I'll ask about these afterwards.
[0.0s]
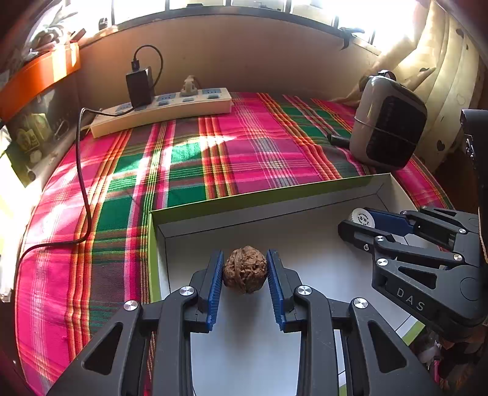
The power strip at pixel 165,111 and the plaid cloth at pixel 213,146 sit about 12.2 cm from each other.
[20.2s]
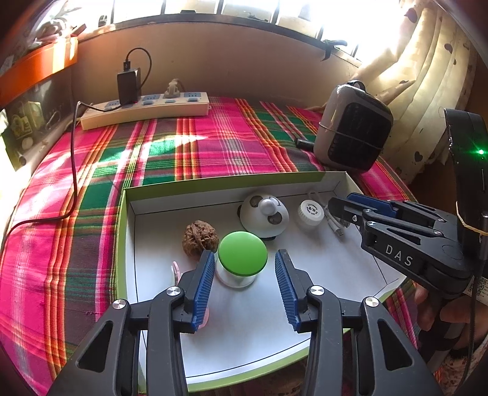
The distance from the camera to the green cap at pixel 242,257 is 11.9 cm.
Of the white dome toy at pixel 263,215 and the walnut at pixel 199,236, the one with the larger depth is the white dome toy.
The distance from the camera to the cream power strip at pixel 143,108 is 25.8 cm.
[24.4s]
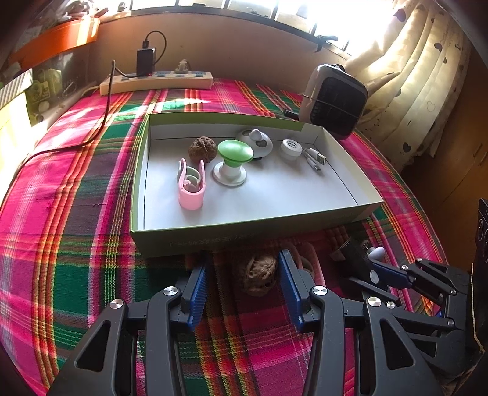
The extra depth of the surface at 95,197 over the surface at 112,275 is 3.1 cm.
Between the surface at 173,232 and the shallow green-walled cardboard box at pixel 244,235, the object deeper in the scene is the shallow green-walled cardboard box at pixel 244,235.
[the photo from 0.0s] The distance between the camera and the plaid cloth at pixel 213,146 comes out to 21.7 cm.
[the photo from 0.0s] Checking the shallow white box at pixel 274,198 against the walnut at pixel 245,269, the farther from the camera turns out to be the shallow white box.
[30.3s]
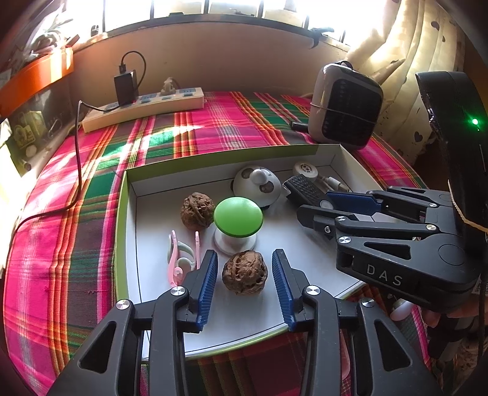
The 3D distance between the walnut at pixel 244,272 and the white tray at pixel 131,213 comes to 10.6 cm.
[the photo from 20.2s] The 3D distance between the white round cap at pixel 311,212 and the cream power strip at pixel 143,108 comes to 30.6 cm.
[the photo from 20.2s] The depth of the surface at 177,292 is 7.6 cm.
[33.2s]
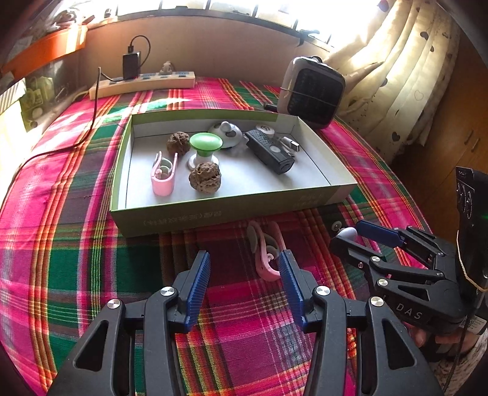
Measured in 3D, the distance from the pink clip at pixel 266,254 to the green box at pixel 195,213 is 5.9 cm.
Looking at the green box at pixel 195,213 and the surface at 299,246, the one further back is the surface at 299,246.
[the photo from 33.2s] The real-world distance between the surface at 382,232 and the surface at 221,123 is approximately 21.8 cm.
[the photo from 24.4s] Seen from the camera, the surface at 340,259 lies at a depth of 14.0 cm.
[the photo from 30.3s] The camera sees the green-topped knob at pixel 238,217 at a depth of 12.4 cm.
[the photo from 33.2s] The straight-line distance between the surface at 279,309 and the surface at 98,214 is 17.2 cm.
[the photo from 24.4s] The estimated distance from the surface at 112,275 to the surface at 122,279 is 0.9 cm.
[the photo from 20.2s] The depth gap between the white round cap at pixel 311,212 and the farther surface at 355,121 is 3.2 cm.
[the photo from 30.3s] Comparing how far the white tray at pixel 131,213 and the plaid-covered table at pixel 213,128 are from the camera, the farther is the plaid-covered table.
